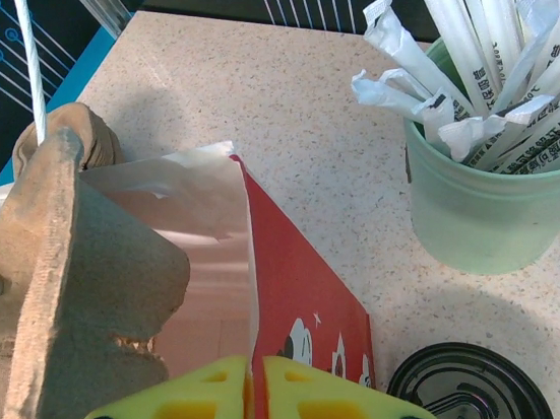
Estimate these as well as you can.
How far is the lid from the fingertips, broken down into sideways, up-down and forward-back?
14.8 cm to the right / 13.6 cm down / 9.9 cm forward

Measured only along the gripper's pointing direction, how far away from the fingertips is the translucent straw cup?
about 13.8 cm

left or right for the translucent straw cup
right

